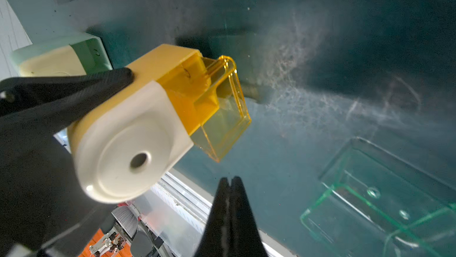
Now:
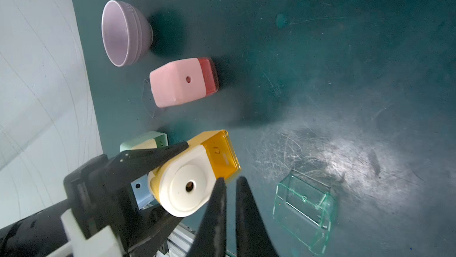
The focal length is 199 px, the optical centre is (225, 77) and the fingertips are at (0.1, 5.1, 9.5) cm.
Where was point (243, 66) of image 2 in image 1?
out of view
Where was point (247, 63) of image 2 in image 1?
out of view
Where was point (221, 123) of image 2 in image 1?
[192, 21]
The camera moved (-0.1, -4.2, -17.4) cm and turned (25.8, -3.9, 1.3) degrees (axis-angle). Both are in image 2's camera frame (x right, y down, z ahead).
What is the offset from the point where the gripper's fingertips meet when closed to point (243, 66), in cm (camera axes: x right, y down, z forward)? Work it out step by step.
Match in image 1: out of view, so can't triangulate
Depth by eye ≈ 27.6 cm
Right of the camera = (x − centre x) × depth / focal length = (243 − 225) × 27.6 / 199 = 2.5 cm
Down from the camera = (y − centre y) × depth / focal length = (66 − 77) × 27.6 / 199 = -1.5 cm
Offset = (right, down, depth) − fingertips = (2.5, -1.5, 27.6) − (0.1, 5.1, 9.5) = (2.4, -6.6, 18.1) cm
Would closing now pinch that exact spot? no
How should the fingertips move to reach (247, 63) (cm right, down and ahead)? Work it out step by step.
Match in image 1: out of view, so can't triangulate
Depth by eye ≈ 27.1 cm
Right of the camera = (x − centre x) × depth / focal length = (247 − 225) × 27.1 / 199 = 3.0 cm
Down from the camera = (y − centre y) × depth / focal length = (63 − 77) × 27.1 / 199 = -1.9 cm
Offset = (right, down, depth) − fingertips = (3.0, -1.9, 27.1) − (0.1, 5.1, 9.5) = (2.9, -7.0, 17.6) cm
Would closing now pinch that exact spot? no
